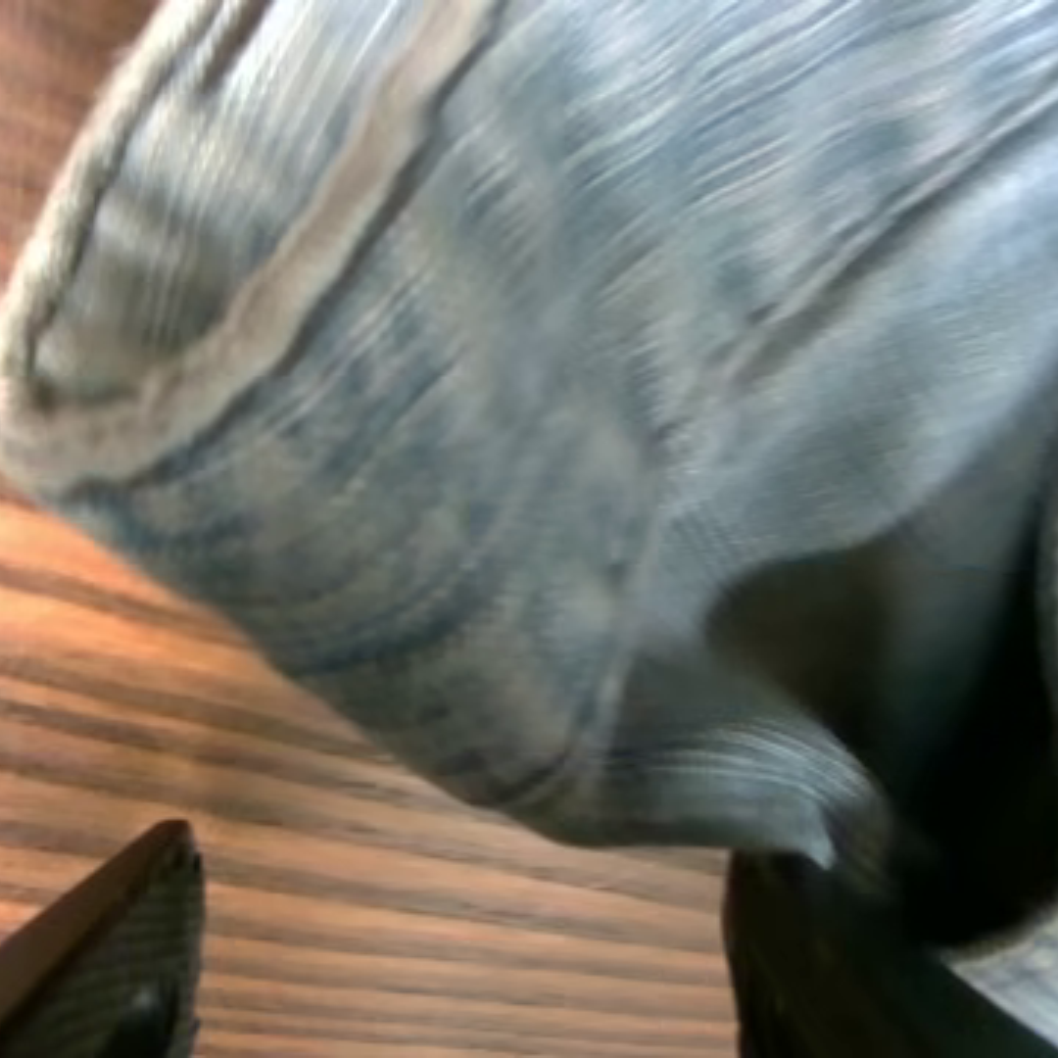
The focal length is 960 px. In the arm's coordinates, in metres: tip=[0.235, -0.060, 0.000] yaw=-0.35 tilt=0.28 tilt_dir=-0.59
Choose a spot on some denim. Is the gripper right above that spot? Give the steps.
Denim: pixel (636, 354)
Going straight down, the gripper lands at: (437, 789)
Error right in the picture ≈ 0.016 m
Error up in the picture ≈ 0.050 m
Picture right, in the arm's axes = (cos(yaw), sin(yaw)) = (cos(-0.35), sin(-0.35)) = (0.939, -0.343)
Picture up, in the arm's axes = (-sin(yaw), cos(yaw)) = (0.343, 0.939)
Move = error right × picture right + error up × picture up = 0.016 × (0.939, -0.343) + 0.050 × (0.343, 0.939) = (0.032, 0.041) m
Target = tip + move = (0.235, -0.060) + (0.032, 0.041) = (0.267, -0.019) m
Distance to move = √(0.032² + 0.041²) = 0.052 m
Lined up (within 0.02 m)? 0.052 ≥ 0.02, so no
